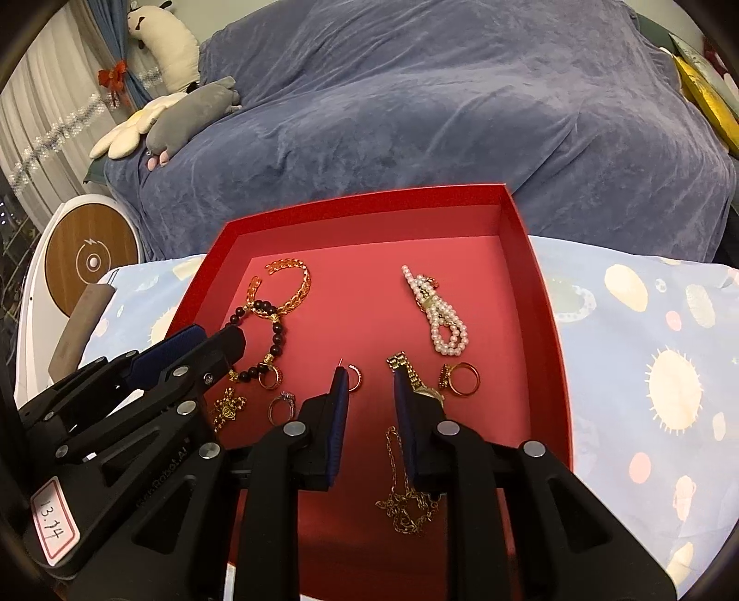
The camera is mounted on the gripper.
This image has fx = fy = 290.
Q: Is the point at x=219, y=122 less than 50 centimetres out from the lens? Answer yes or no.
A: No
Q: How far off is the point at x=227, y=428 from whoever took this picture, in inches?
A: Roughly 6.6 inches.
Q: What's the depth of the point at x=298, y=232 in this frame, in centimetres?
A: It's roughly 23.5 centimetres from the lens.
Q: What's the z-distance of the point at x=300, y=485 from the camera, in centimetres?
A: 6.6 centimetres, roughly.
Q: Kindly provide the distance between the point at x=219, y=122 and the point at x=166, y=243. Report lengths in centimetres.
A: Close to 50.5 centimetres.
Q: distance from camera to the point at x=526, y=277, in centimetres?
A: 14.7 centimetres or so.
